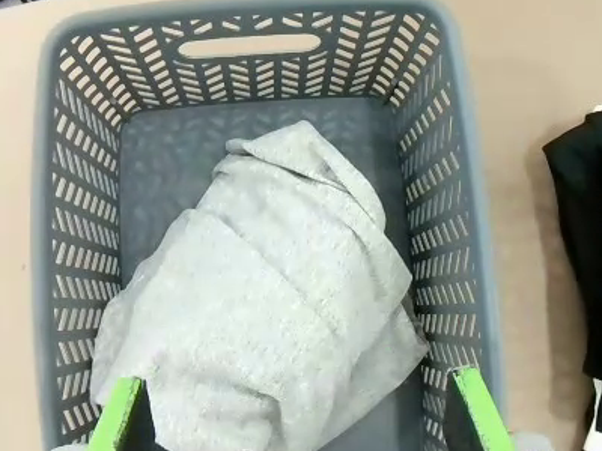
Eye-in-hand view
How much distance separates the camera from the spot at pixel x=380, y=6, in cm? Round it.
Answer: 28
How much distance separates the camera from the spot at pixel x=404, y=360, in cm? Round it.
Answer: 34
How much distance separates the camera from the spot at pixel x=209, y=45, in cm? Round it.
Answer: 31
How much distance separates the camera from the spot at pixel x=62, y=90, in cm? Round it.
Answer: 28
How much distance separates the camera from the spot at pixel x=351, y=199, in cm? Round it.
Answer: 29
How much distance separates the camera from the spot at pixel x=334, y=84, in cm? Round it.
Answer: 37
